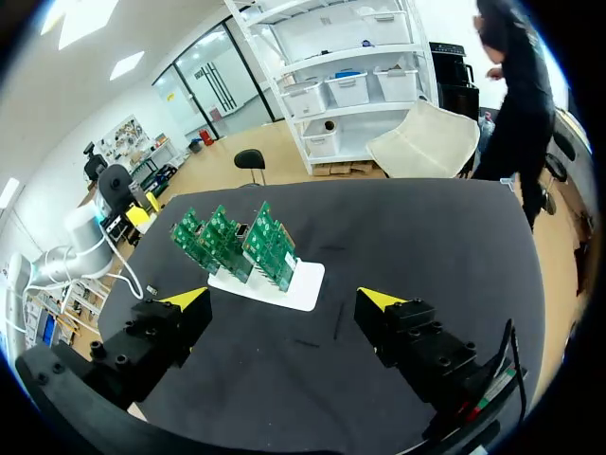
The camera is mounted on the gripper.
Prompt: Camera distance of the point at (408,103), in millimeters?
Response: It's roughly 969 millimeters from the lens.

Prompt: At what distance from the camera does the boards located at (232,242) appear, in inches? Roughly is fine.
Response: The boards located at (232,242) sits about 11 inches away.

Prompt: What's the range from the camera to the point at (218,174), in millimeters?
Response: 2653 millimeters, roughly.

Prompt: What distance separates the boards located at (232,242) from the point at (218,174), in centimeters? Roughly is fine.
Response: About 264 centimeters apart.

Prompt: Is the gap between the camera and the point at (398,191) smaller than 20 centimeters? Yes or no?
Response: No

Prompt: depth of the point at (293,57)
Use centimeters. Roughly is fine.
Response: 144 centimeters or so.

